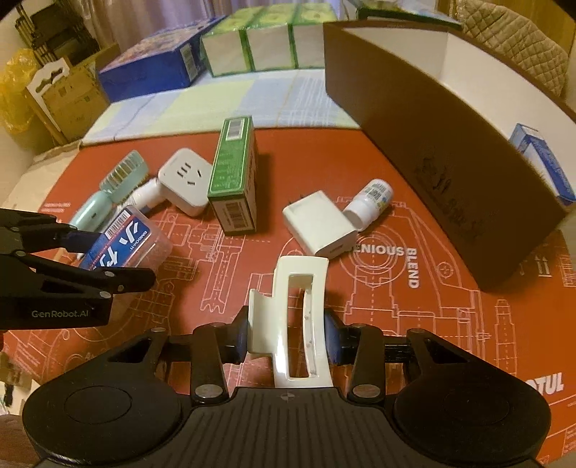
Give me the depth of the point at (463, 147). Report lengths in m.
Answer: 0.155 meters
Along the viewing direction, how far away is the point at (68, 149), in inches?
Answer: 36.0 inches
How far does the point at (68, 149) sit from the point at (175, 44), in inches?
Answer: 39.5 inches
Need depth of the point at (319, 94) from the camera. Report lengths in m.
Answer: 0.354 meters
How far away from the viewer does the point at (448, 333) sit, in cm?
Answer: 17.5 centimeters
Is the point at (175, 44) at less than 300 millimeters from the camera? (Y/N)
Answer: N
